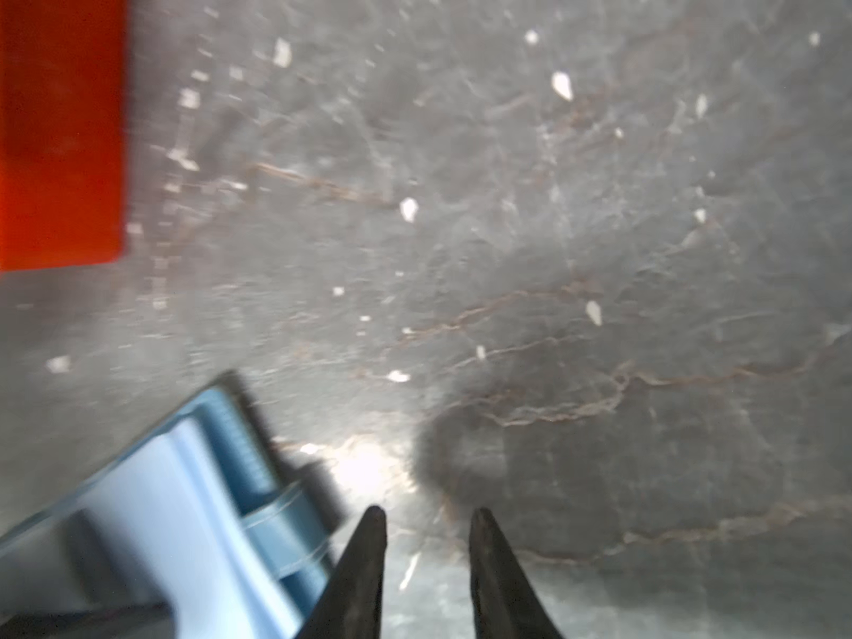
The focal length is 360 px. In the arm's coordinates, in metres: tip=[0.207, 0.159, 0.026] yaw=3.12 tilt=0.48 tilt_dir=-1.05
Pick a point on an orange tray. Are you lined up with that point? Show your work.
Orange tray: at (40, 214)
Spot straight below the gripper: (440, 490)
Error right in the picture ~ -0.111 m
Error up in the picture ~ 0.080 m
Picture right, in the arm's axes = (cos(yaw), sin(yaw)) = (cos(3.12), sin(3.12)) = (-1.000, 0.022)
Picture up, in the arm's axes = (-sin(yaw), cos(yaw)) = (-0.022, -1.000)
Move = error right * picture right + error up * picture up = -0.111 * (-1.000, 0.022) + 0.080 * (-0.022, -1.000) = (0.109, -0.082) m
Goal = tip + move = (0.207, 0.159) + (0.109, -0.082) = (0.316, 0.077) m
Length of the move = sqrt(0.109**2 + (-0.082)**2) = 0.136 m
Lined up (within 0.02 m)? 0.136 >= 0.02, so no
